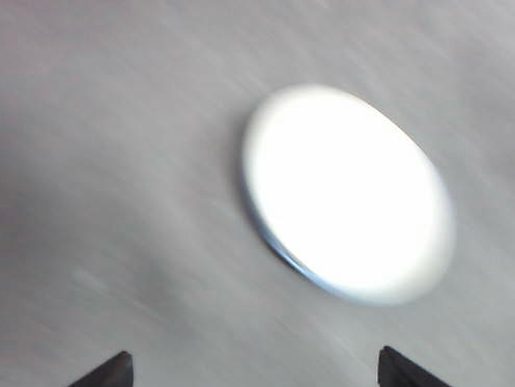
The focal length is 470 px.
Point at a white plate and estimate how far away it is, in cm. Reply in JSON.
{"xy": [349, 192], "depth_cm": 46.0}
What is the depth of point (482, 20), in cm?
64.3
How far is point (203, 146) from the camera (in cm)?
42.7
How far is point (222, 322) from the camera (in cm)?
37.4
